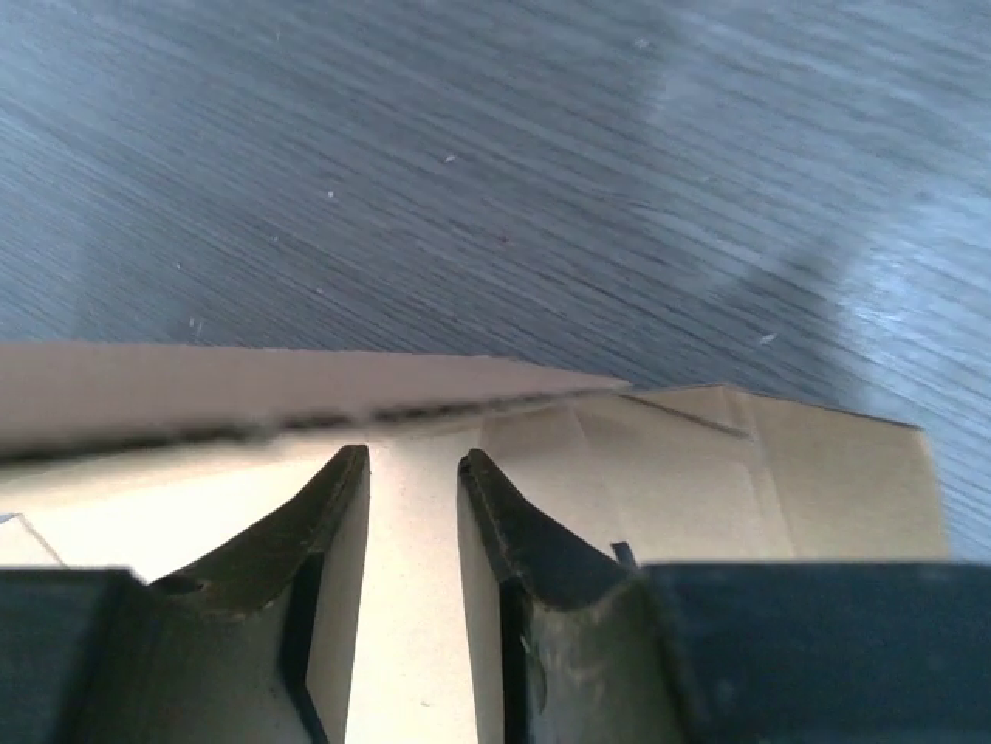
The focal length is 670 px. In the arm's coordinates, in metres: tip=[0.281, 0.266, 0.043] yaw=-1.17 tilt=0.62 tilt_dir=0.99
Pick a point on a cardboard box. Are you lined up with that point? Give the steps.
Cardboard box: pixel (711, 450)
Going straight down, the gripper lands at: (450, 414)
Offset right in the picture ≈ 0.062 m
Offset up in the picture ≈ -0.001 m
Picture right, in the arm's axes = (cos(yaw), sin(yaw)) = (cos(-1.17), sin(-1.17)) = (0.390, -0.921)
Picture up, in the arm's axes = (-sin(yaw), cos(yaw)) = (0.921, 0.390)
Move = offset right × picture right + offset up × picture up = 0.062 × (0.390, -0.921) + (-0.001) × (0.921, 0.390) = (0.023, -0.057) m
Goal = tip + move = (0.281, 0.266) + (0.023, -0.057) = (0.304, 0.209) m
Length of the move = √(0.023² + (-0.057)²) = 0.061 m
Lined up (within 0.02 m)? 0.061 ≥ 0.02, so no
